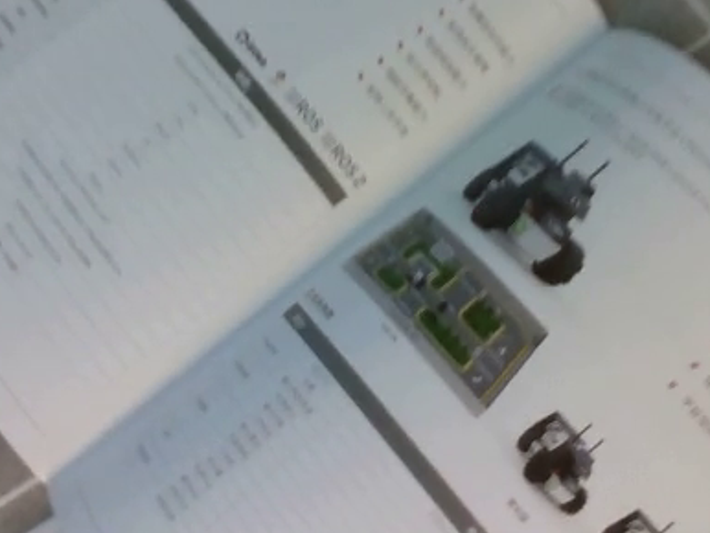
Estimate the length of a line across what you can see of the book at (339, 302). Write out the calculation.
Physical size ≈ 29.8 cm
Edges: (55, 513), (676, 53)
Size in pixels = √((676 − 55)² + (513 − 53)²) = 773 px
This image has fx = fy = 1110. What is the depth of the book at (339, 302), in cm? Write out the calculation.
Depth = focal length × physical size ÷ size in pixels = 1110 × 29.8 ÷ 773 = 42.8 cm
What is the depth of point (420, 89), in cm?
45.0
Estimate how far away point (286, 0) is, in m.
0.46
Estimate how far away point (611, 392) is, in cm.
39.9
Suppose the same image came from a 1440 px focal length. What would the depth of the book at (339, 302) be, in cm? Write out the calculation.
Depth = focal length × physical size ÷ size in pixels = 1440 × 29.8 ÷ 773 = 55.5 cm
